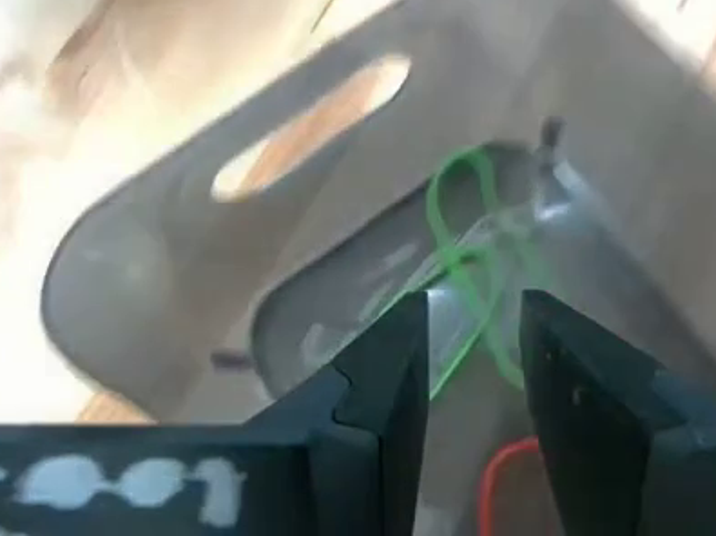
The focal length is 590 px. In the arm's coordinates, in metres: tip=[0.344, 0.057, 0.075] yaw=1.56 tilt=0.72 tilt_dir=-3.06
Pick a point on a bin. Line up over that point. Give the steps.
Bin: at (153, 263)
Spot straight below the gripper: (480, 366)
Gap right in the picture: about -0.115 m
Gap up in the picture: about 0.038 m
Picture right, in the arm's axes = (cos(yaw), sin(yaw)) = (cos(1.56), sin(1.56)) = (0.011, 1.000)
Picture up, in the arm's axes = (-sin(yaw), cos(yaw)) = (-1.000, 0.011)
Move = gap right * picture right + gap up * picture up = -0.115 * (0.011, 1.000) + 0.038 * (-1.000, 0.011) = (-0.039, -0.115) m
Target = tip + move = (0.344, 0.057) + (-0.039, -0.115) = (0.305, -0.058) m
Length of the move = sqrt((-0.039)^2 + (-0.115)^2) = 0.121 m
Lined up already (within 0.02 m)? 0.121 >= 0.02, so no
